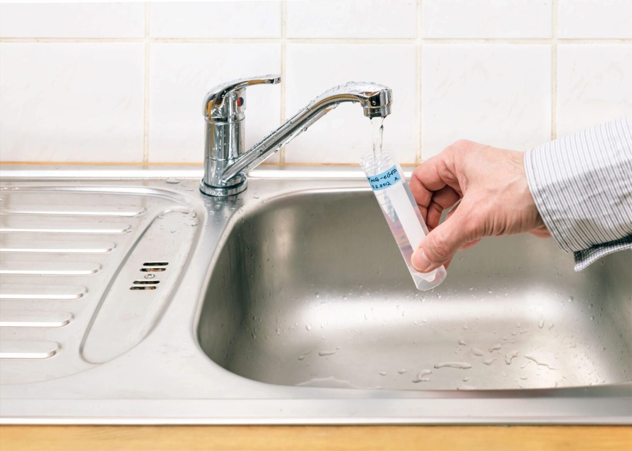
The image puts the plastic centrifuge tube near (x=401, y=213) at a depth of 71.2 centimetres.
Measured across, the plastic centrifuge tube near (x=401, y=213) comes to 2.5 centimetres.
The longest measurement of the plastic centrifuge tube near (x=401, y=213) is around 11.2 centimetres.
